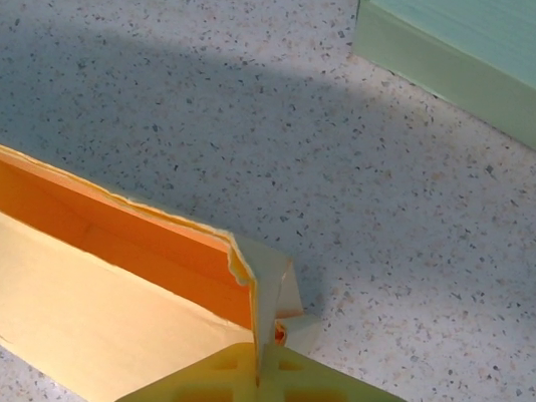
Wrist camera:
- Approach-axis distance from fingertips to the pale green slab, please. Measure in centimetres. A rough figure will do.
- 12 centimeters.
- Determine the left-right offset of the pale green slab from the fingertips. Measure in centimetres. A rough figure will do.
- Right 10 centimeters.
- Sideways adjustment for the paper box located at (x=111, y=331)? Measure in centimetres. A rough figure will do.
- Left 5 centimeters.
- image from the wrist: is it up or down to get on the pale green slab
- Up.
